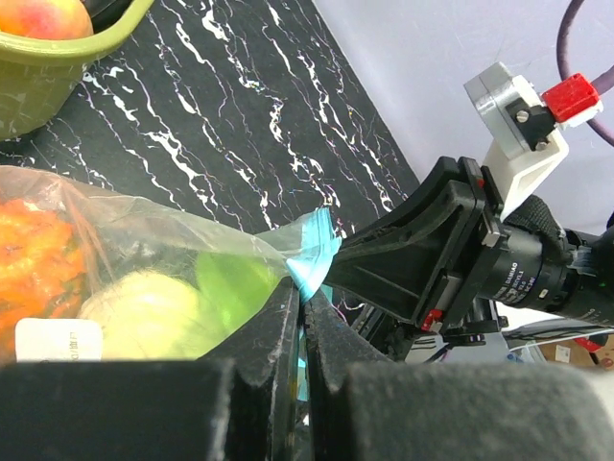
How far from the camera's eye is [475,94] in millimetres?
218

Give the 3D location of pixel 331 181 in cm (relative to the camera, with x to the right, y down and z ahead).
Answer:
(3.5, -6.9, 59.2)

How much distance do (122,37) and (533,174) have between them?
242mm

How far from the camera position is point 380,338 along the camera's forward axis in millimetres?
572

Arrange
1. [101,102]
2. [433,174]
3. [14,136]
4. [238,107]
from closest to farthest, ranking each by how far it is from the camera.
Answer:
[433,174], [14,136], [101,102], [238,107]

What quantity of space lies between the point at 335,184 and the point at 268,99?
5.89 inches

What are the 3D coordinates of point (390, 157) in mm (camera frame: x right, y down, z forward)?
(144, -124, 715)

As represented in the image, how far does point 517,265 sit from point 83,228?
26.3 centimetres

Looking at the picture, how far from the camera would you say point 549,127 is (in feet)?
0.66

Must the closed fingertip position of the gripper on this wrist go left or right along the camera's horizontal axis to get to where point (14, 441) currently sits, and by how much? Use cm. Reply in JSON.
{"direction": "left", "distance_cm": 2.0}

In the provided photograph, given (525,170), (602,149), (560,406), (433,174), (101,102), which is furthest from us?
(602,149)

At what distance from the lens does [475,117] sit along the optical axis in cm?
68.7

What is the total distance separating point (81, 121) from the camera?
0.38 metres

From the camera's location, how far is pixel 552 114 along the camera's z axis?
197 millimetres

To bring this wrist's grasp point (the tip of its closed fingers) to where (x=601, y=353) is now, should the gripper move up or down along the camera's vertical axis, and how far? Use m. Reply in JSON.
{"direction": "down", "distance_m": 0.749}

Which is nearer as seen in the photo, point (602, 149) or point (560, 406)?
point (560, 406)

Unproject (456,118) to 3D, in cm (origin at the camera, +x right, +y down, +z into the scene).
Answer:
(25.4, -19.0, 70.5)

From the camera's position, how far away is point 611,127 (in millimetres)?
594

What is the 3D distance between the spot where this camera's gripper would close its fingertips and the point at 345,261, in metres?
0.13

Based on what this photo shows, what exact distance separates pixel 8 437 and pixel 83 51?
243mm

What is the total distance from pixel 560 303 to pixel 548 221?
51mm

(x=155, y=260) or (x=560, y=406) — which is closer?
(x=560, y=406)

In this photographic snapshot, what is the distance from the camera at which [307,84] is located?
24.15 inches

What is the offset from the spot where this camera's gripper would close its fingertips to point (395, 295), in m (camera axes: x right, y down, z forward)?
(0.062, 0.023, 0.128)

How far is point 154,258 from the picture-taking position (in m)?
0.24

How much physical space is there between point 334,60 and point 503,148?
520 mm
